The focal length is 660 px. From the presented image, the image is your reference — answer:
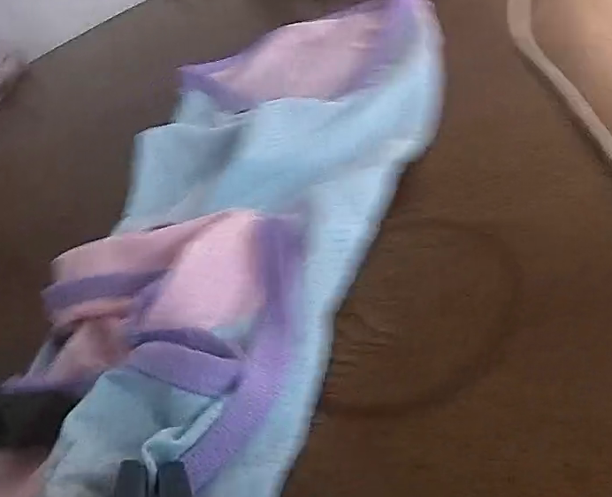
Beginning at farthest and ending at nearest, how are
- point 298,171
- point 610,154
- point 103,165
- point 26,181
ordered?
point 26,181 → point 103,165 → point 298,171 → point 610,154

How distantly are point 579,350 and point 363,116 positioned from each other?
5.42 inches

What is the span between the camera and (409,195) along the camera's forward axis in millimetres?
244

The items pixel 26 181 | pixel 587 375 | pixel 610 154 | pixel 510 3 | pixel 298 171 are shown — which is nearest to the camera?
pixel 587 375

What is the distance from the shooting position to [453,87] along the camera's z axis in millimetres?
288

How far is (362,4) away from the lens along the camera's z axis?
0.41 m

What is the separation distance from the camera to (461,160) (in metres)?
0.24

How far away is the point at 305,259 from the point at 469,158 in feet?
0.27

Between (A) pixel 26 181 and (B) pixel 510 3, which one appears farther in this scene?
(A) pixel 26 181

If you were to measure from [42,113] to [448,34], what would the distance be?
435 millimetres

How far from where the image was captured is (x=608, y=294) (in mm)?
171

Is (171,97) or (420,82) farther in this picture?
(171,97)

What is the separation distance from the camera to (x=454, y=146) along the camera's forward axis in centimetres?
25.4

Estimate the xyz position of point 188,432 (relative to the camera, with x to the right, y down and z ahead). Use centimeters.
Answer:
(-2.8, 4.6, 15.8)

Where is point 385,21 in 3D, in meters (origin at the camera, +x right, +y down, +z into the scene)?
(0.048, -0.125, 0.352)

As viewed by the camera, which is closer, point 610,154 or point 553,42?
point 610,154

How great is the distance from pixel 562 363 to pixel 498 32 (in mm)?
202

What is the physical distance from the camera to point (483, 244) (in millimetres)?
207

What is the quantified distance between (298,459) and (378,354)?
40mm

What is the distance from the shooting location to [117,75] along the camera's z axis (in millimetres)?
572

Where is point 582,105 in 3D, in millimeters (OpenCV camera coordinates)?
(109, -56, 237)

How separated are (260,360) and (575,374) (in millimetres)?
85

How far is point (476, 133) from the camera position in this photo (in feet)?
0.83
